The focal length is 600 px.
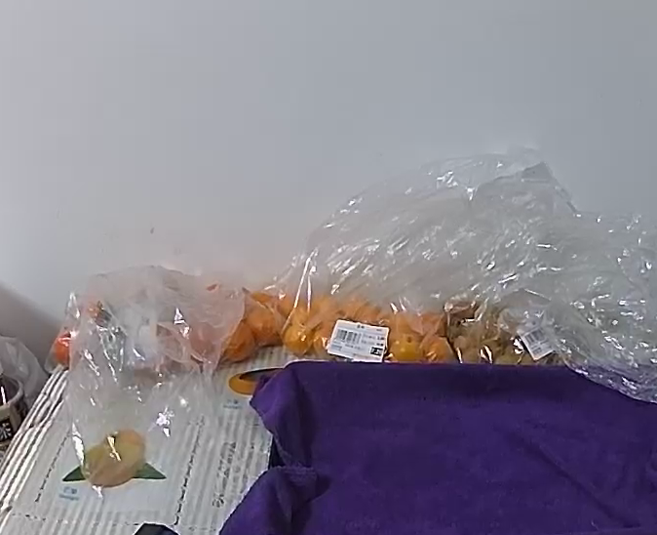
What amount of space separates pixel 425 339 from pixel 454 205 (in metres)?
0.146

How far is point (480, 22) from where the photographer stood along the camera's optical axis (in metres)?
0.583

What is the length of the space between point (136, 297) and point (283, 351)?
16.1 cm

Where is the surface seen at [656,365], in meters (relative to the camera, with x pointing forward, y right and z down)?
(0.490, 0.302, 0.085)

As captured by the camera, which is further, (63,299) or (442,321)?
(63,299)

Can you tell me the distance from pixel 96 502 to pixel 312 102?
435 mm

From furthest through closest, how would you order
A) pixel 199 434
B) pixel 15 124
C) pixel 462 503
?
pixel 15 124, pixel 199 434, pixel 462 503

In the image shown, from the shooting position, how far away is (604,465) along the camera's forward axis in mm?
431

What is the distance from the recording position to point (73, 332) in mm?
523

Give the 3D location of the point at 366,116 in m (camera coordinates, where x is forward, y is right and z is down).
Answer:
(0.626, 0.036, -0.161)

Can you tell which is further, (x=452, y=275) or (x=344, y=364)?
(x=452, y=275)

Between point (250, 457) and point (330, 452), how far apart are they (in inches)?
2.63

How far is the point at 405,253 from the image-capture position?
619mm

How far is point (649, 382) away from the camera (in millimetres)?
476

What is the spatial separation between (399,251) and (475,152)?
0.458ft

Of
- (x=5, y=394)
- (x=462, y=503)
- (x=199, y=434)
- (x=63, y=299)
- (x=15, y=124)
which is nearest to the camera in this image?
(x=462, y=503)

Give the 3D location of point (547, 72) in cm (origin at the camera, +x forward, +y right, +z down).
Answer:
(59.8, 22.7, -21.8)

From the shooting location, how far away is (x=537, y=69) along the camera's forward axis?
59.7cm

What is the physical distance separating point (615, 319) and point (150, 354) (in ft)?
1.428

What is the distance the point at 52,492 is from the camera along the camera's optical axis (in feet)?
1.395

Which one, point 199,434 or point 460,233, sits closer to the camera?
point 199,434

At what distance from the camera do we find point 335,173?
649 millimetres

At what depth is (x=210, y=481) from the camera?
44.1 centimetres
